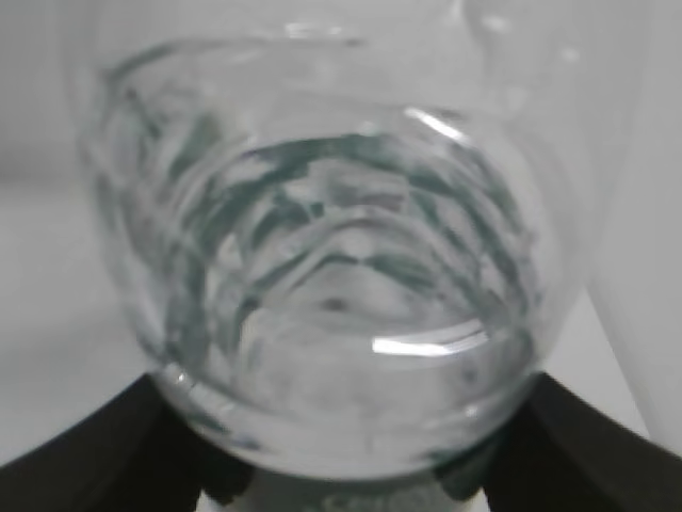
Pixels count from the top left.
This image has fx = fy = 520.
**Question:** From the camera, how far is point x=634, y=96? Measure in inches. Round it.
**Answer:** 15 inches.

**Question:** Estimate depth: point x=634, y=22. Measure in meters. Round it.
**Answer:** 0.37 meters.

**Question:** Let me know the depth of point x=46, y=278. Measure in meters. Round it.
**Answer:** 0.19 meters.

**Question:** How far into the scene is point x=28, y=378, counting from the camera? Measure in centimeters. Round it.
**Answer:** 18 centimeters.

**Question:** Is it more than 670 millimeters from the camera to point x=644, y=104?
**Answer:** No.

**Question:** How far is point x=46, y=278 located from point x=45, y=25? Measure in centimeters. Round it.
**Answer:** 11 centimeters.

